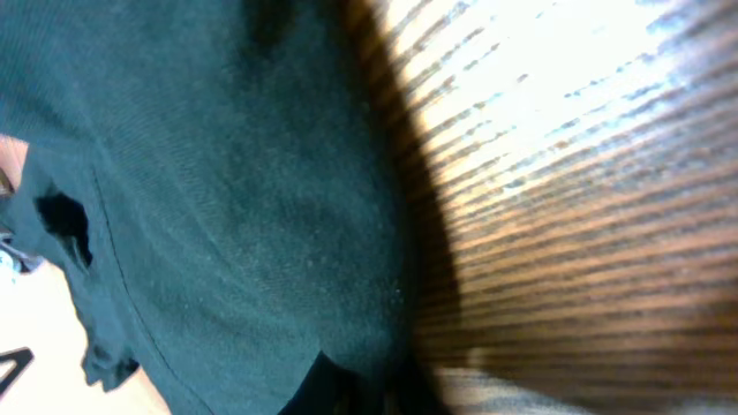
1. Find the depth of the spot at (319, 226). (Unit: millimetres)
Somewhere near 79 mm.
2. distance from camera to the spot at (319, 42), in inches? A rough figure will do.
It's 3 in away.
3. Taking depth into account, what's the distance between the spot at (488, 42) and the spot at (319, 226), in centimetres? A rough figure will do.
My estimate is 5 cm.
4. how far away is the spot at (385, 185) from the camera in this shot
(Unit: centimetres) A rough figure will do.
Depth: 7 cm.
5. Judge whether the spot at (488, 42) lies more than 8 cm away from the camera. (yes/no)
No
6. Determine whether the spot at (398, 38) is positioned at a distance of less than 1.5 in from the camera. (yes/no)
No
